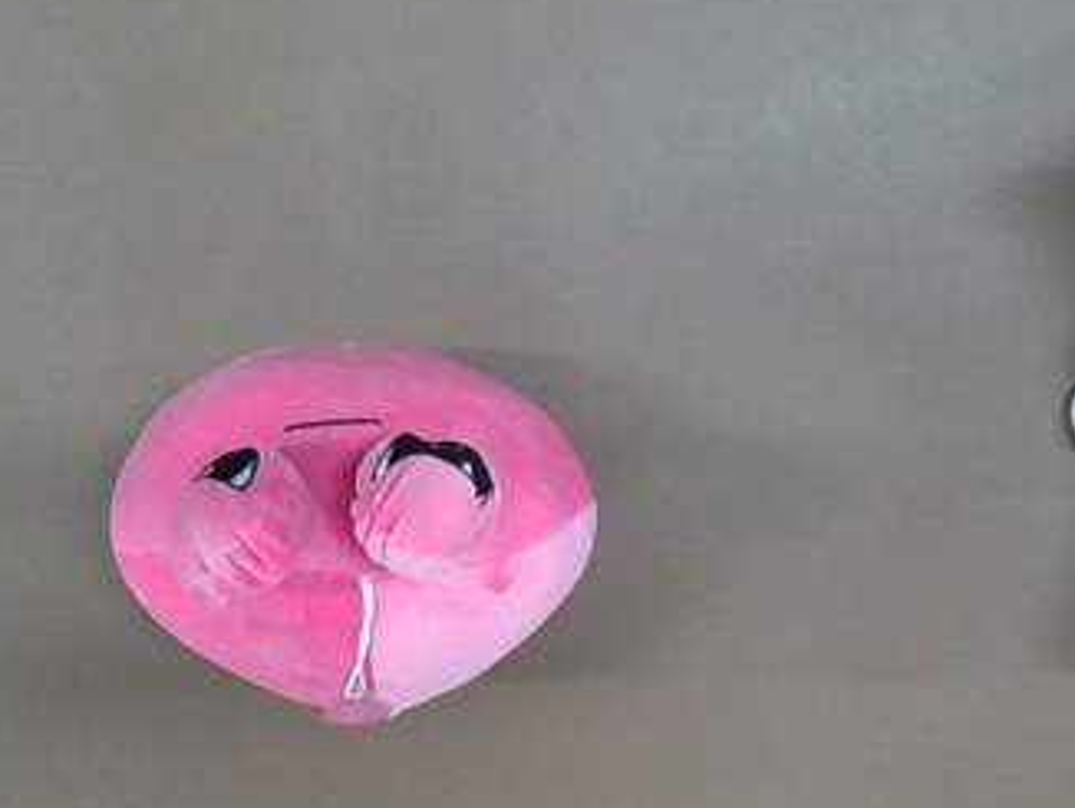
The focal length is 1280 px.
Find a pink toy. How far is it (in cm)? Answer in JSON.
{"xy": [347, 522], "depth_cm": 44.4}
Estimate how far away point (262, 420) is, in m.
0.460
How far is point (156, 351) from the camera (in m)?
0.578
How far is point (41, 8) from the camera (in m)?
0.544
